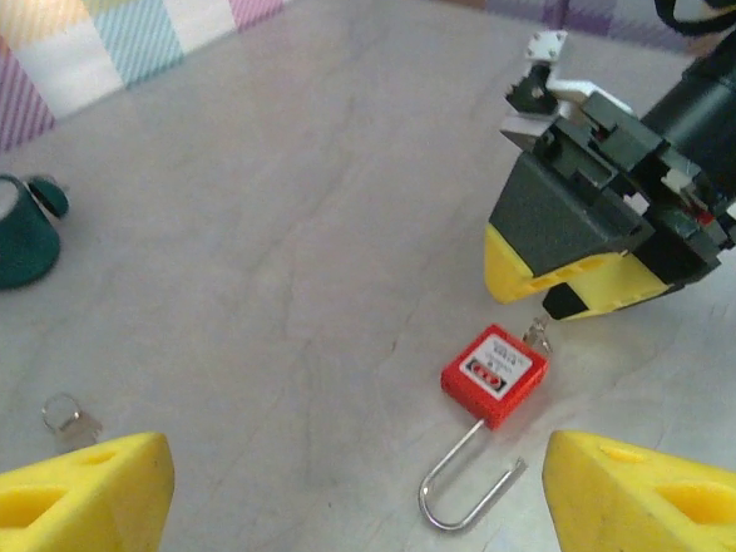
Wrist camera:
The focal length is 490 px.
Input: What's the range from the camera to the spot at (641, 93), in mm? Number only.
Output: 466
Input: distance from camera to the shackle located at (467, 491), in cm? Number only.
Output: 25
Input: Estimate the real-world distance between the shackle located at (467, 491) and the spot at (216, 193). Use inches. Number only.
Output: 12
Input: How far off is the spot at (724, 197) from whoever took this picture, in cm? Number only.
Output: 21
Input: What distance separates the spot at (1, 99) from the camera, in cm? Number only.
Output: 48
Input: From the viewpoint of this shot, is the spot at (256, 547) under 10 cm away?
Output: no
